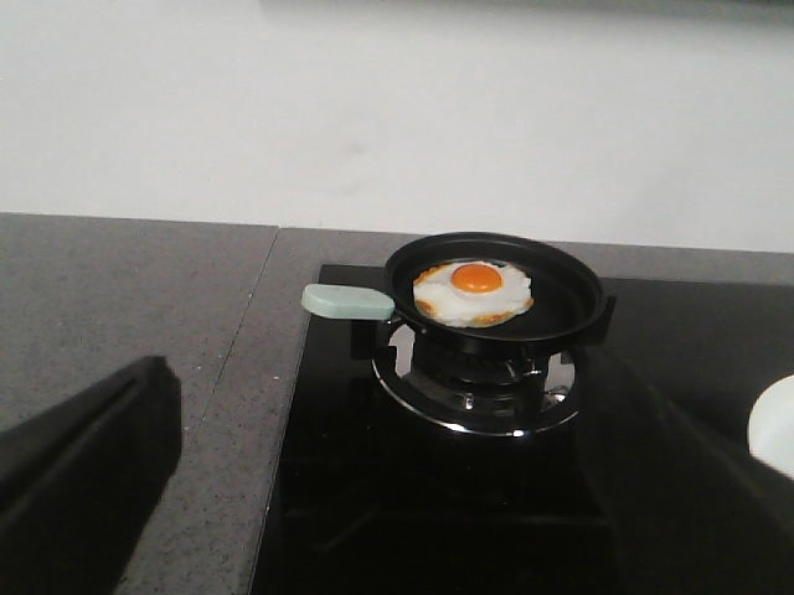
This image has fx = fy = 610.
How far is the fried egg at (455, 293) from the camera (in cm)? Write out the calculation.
Real size: about 9.2 cm
Edge pixels: (413, 293), (530, 293)
Size in the image = 530 - 413 = 117 px
Depth = focal length * real size / size in the image = 610 * 9.2 / 117 = 48.0 cm
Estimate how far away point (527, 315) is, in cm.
46.0
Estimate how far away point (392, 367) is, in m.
0.481
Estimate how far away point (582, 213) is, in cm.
75.2
